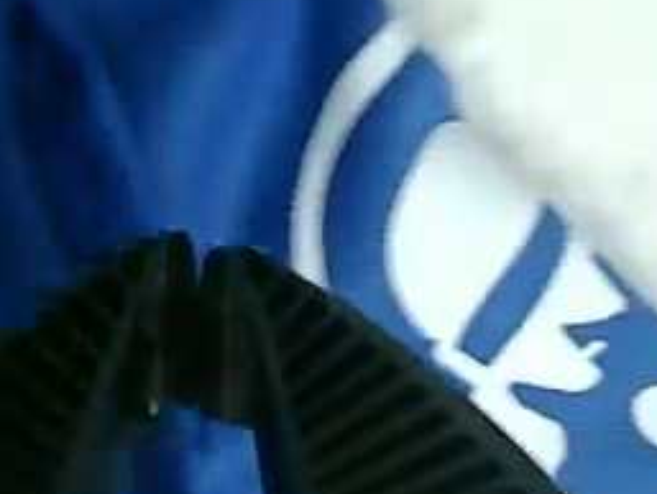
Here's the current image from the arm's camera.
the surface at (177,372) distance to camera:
127 mm
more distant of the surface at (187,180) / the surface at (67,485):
the surface at (187,180)
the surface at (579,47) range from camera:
180 mm
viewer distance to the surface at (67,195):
164 mm
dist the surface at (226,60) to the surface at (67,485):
81 mm
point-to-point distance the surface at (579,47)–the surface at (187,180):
65 mm
